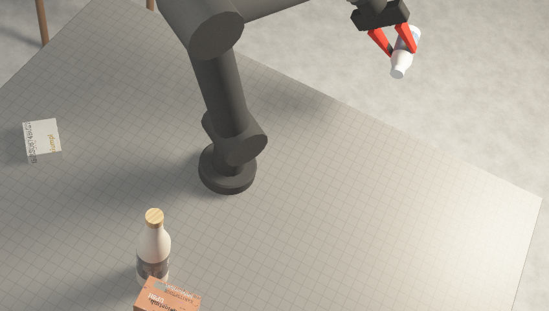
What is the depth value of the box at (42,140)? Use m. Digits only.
1.39
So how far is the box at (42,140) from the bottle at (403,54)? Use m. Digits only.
0.78
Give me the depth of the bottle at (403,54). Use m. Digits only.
1.45
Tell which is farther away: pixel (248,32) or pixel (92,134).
pixel (248,32)
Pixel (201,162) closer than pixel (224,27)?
Nope
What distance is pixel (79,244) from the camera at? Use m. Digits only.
1.31
